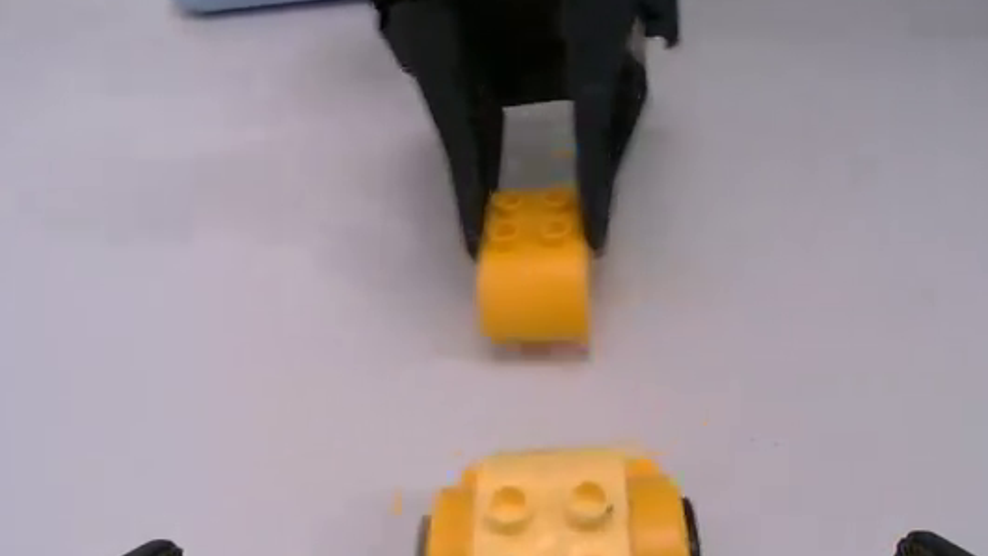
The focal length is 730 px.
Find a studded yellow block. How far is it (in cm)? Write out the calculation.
Location: (534, 255)
Endpoints: (479, 265), (588, 265)
Span in pixels = 588 - 479 = 109 px
Physical span ≈ 3.3 cm
Distance from the camera = focal length · physical span / span in pixels = 730 · 3.3 / 109 = 22.1 cm
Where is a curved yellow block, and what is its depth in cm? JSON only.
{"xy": [655, 503], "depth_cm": 15.3}
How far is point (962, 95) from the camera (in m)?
0.302
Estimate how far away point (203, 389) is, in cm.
23.2
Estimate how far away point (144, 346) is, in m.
0.248
